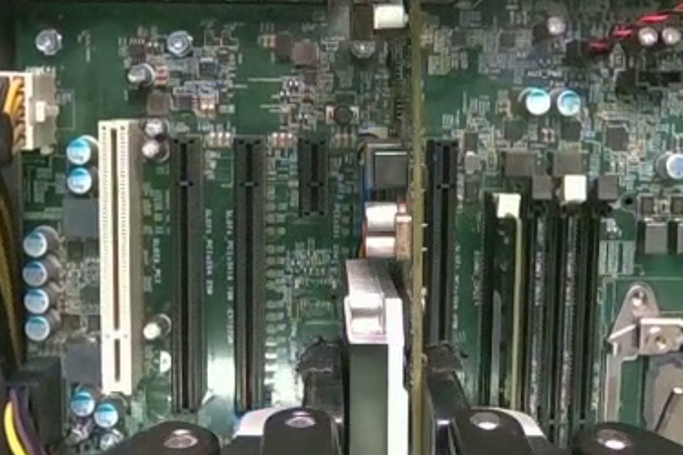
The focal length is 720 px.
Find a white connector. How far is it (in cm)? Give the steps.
Location: (117, 135)
Endpoints: (121, 121), (121, 392)
Apparent size = 392 - 121 = 271 px
True size: about 8.5 cm
Distance from the camera = focal length * true size / apparent size = 720 * 8.5 / 271 = 22.6 cm
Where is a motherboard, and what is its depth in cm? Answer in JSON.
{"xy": [649, 241], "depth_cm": 22.9}
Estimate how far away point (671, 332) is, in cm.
23.3
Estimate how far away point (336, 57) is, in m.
0.231
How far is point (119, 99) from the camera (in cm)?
23.0
